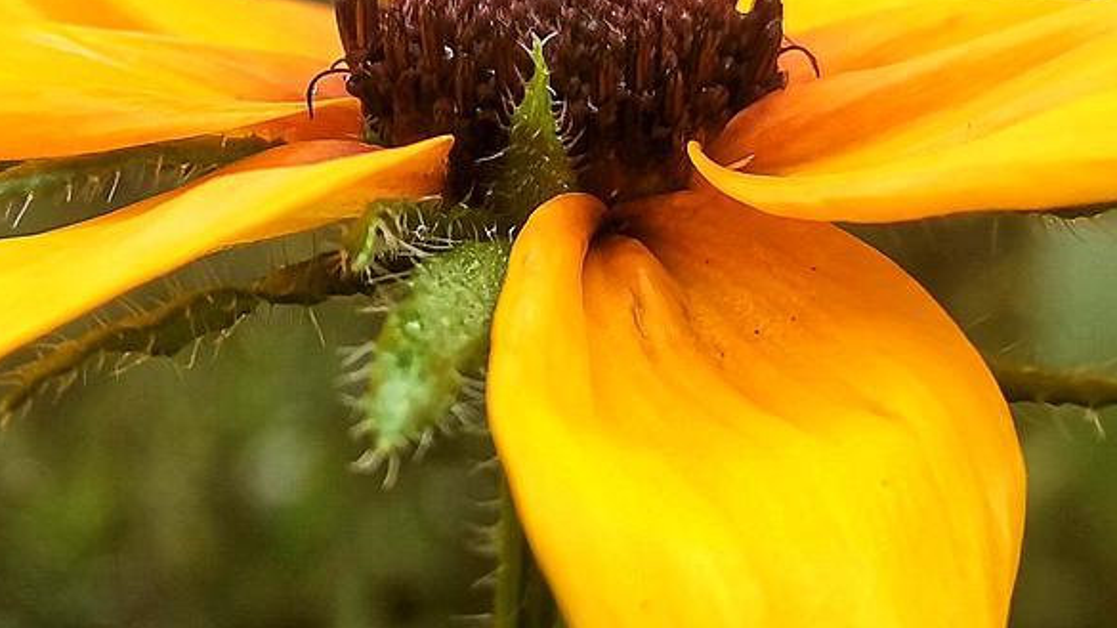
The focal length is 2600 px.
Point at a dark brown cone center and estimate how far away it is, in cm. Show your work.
Position in the image: (587, 33)
Endpoints: (340, 25), (783, 46)
Size in the image = sqrt((783 - 340)**2 + (46 - 25)**2) = 443 px
True size ~ 1.6 cm
Depth = focal length * true size / size in the image = 2600 * 1.6 / 443 = 9.4 cm
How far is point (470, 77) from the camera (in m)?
0.09
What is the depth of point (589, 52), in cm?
9.3
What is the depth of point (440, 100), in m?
0.09
